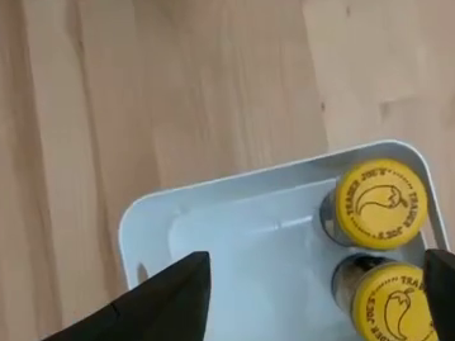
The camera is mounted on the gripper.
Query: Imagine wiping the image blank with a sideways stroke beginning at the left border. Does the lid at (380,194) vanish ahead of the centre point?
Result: No.
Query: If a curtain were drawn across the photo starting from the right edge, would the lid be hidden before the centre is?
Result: Yes.
